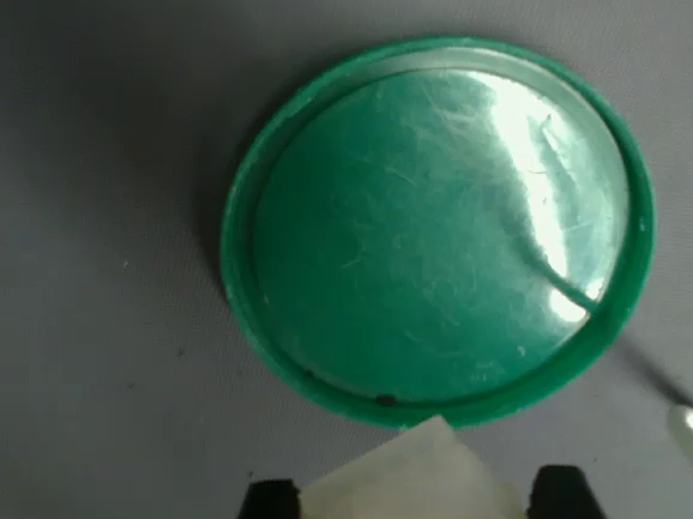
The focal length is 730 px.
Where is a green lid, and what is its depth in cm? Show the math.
Position in the image: (438, 225)
Opposite edges: (222, 231), (655, 231)
Size in the image = 655 − 222 = 433 px
Actual size ≈ 9.1 cm
Distance = focal length × actual size ÷ size in the image = 730 × 9.1 ÷ 433 = 15.3 cm
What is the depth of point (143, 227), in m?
0.151
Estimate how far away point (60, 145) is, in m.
0.143
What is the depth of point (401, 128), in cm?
14.4
